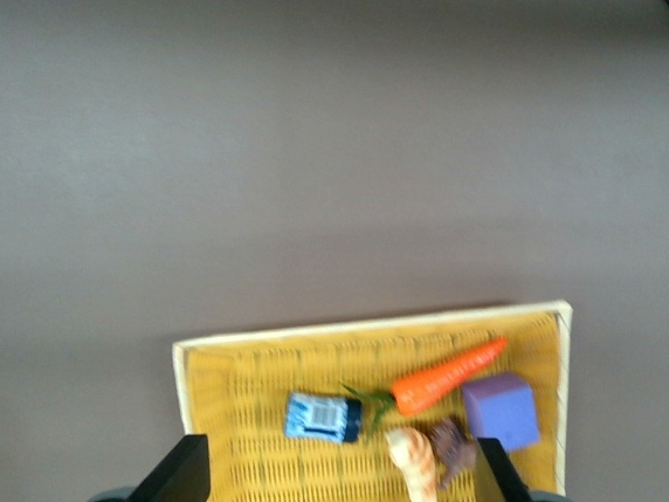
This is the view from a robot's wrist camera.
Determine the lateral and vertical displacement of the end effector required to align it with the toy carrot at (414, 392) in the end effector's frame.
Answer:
Right by 2.1 inches; down by 3.6 inches
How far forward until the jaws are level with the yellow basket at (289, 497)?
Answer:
12.9 inches
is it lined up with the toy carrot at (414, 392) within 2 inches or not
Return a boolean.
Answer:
False
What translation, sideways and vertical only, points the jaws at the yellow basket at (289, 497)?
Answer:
Left by 3.4 inches; down by 8.9 inches
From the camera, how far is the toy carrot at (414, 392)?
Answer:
18.7 inches
